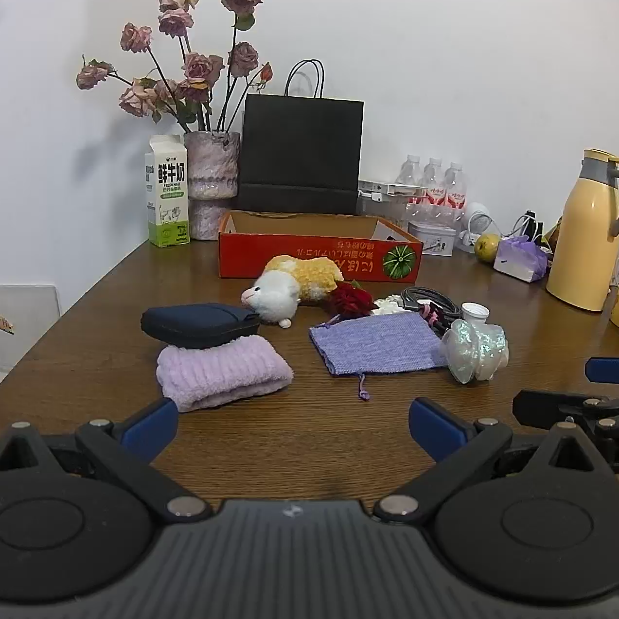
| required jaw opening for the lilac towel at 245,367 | 4.5 centimetres |
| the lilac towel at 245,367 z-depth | 27.6 centimetres |
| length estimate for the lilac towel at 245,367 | 10.1 centimetres |
